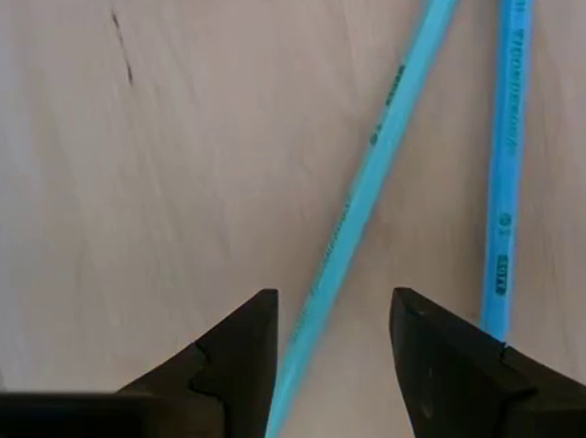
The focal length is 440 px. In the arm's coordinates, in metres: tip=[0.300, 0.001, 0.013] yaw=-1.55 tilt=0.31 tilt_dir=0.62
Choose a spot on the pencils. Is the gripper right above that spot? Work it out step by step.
Pencils: at (355, 220)
Where the gripper would land: (345, 290)
Offset right in the image ~ 0.003 m
Offset up in the image ~ 0.021 m
Image right, in the arm's axes = (cos(yaw), sin(yaw)) = (cos(-1.55), sin(-1.55)) = (0.021, -1.000)
Image up, in the arm's axes = (-sin(yaw), cos(yaw)) = (1.000, 0.021)
Move = offset right * image right + offset up * image up = 0.003 * (0.021, -1.000) + 0.021 * (1.000, 0.021) = (0.021, -0.003) m
New position = tip + move = (0.300, 0.001) + (0.021, -0.003) = (0.321, -0.002) m
Length of the move = sqrt(0.021**2 + (-0.003)**2) = 0.021 m
Lined up (within 0.02 m)? 0.021 >= 0.02, so no
